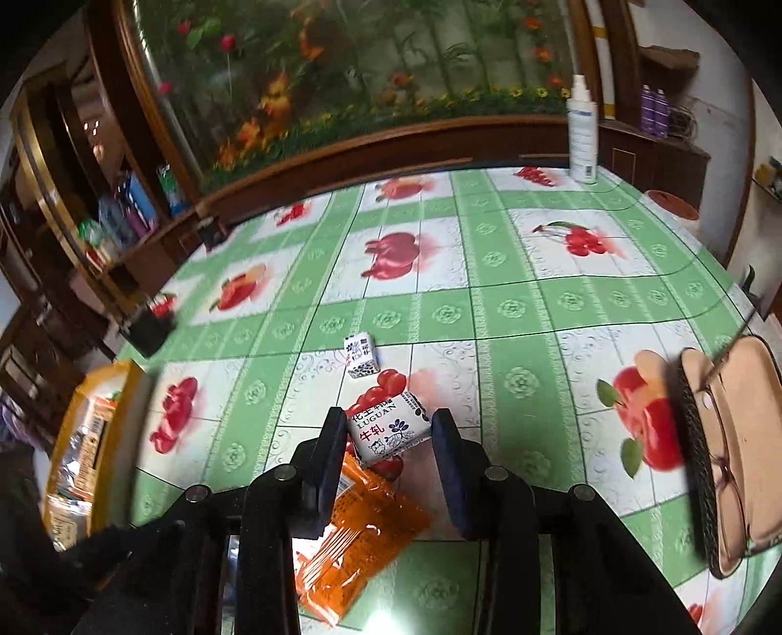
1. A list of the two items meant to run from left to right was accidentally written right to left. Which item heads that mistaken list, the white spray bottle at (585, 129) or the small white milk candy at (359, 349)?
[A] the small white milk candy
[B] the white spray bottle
[B] the white spray bottle
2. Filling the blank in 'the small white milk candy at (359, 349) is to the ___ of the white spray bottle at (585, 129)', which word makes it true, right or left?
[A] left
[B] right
[A] left
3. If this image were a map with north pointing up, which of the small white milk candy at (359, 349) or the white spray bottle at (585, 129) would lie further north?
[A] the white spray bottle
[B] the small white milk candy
[A] the white spray bottle
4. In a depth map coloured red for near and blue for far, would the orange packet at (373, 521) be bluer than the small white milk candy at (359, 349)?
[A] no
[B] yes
[A] no
